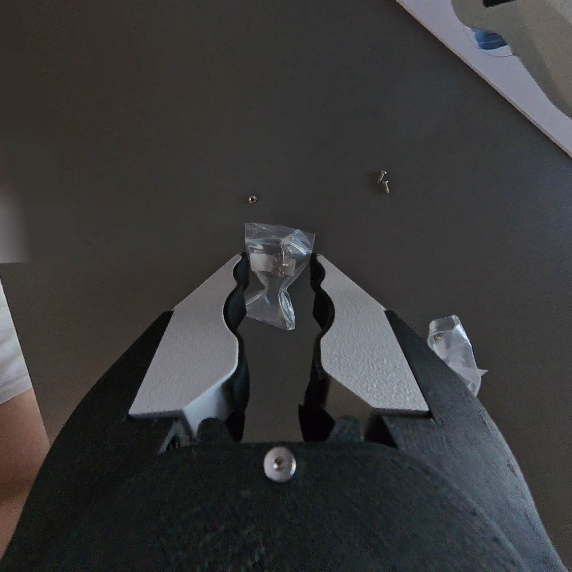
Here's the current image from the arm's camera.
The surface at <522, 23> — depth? Around 76 mm.
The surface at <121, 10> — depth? Around 128 mm.
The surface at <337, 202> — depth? Around 152 mm.
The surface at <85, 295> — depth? Around 154 mm.
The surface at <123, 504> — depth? Around 46 mm.
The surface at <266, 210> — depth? Around 151 mm.
